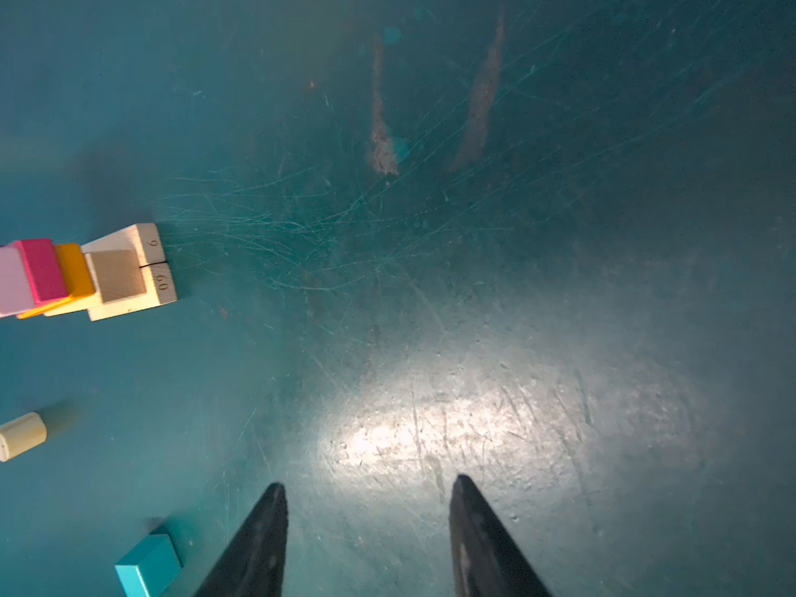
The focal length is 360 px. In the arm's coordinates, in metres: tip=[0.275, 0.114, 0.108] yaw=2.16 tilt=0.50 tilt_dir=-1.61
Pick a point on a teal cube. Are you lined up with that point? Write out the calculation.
Teal cube: pixel (148, 568)
Spot straight below the gripper: (434, 367)
Gap right in the image ≈ -0.210 m
Gap up in the image ≈ -0.177 m
Image right, in the arm's axes = (cos(yaw), sin(yaw)) = (cos(2.16), sin(2.16)) = (-0.556, 0.831)
Image up, in the arm's axes = (-sin(yaw), cos(yaw)) = (-0.831, -0.556)
Move = gap right × image right + gap up × image up = -0.210 × (-0.556, 0.831) + (-0.177) × (-0.831, -0.556) = (0.264, -0.076) m
Goal = tip + move = (0.275, 0.114) + (0.264, -0.076) = (0.539, 0.038) m
Distance to move = √(0.264² + (-0.076)²) = 0.275 m
Lined up (within 0.02 m)? 0.275 ≥ 0.02, so no
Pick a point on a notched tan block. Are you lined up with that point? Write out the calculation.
Notched tan block: pixel (162, 295)
Spot straight below the gripper: (434, 367)
Gap right in the image ≈ -0.176 m
Gap up in the image ≈ 0.024 m
Image right, in the arm's axes = (cos(yaw), sin(yaw)) = (cos(2.16), sin(2.16)) = (-0.556, 0.831)
Image up, in the arm's axes = (-sin(yaw), cos(yaw)) = (-0.831, -0.556)
Move = gap right × image right + gap up × image up = -0.176 × (-0.556, 0.831) + 0.024 × (-0.831, -0.556) = (0.078, -0.160) m
Goal = tip + move = (0.275, 0.114) + (0.078, -0.160) = (0.353, -0.046) m
Distance to move = √(0.078² + (-0.160)²) = 0.178 m
Lined up (within 0.02 m)? 0.178 ≥ 0.02, so no
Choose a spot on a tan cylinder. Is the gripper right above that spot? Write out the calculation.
Tan cylinder: pixel (20, 435)
Spot straight below the gripper: (434, 367)
Gap right in the image ≈ -0.367 m
Gap up in the image ≈ -0.110 m
Image right, in the arm's axes = (cos(yaw), sin(yaw)) = (cos(2.16), sin(2.16)) = (-0.556, 0.831)
Image up, in the arm's axes = (-sin(yaw), cos(yaw)) = (-0.831, -0.556)
Move = gap right × image right + gap up × image up = -0.367 × (-0.556, 0.831) + (-0.110) × (-0.831, -0.556) = (0.295, -0.244) m
Goal = tip + move = (0.275, 0.114) + (0.295, -0.244) = (0.570, -0.130) m
Distance to move = √(0.295² + (-0.244)²) = 0.383 m
Lined up (within 0.02 m)? 0.383 ≥ 0.02, so no
